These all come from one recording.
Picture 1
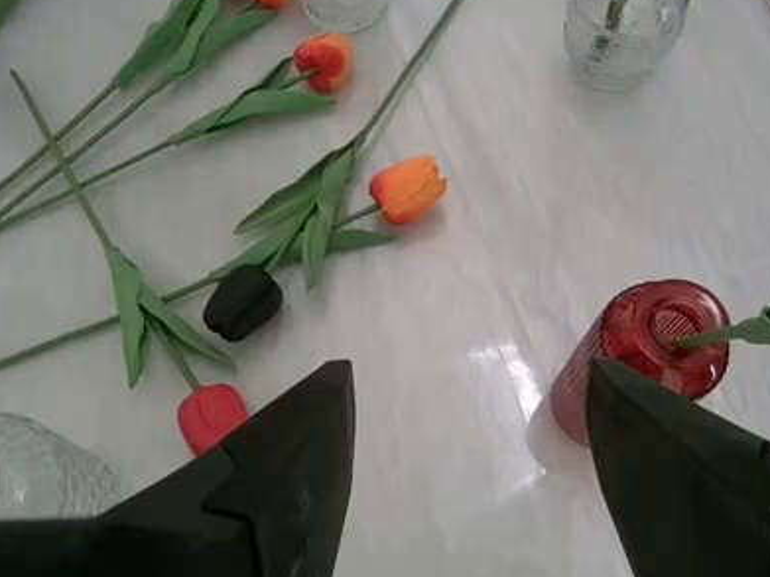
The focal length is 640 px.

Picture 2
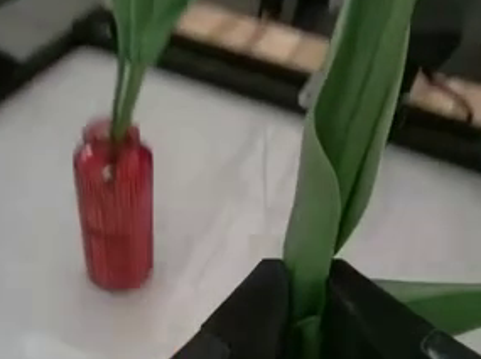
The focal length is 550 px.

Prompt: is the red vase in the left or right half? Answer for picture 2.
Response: left

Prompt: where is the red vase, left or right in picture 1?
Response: right

